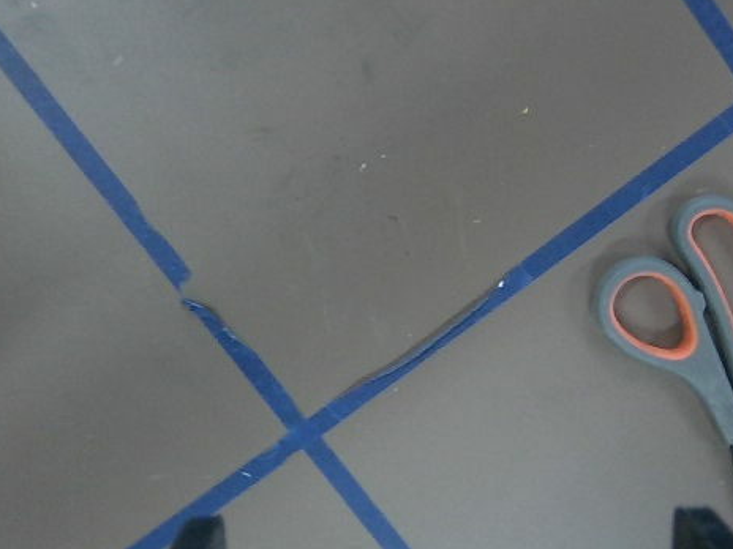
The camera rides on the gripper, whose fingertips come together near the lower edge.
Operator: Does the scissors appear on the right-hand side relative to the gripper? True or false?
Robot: true
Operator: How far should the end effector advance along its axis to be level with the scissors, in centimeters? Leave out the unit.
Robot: 15.3
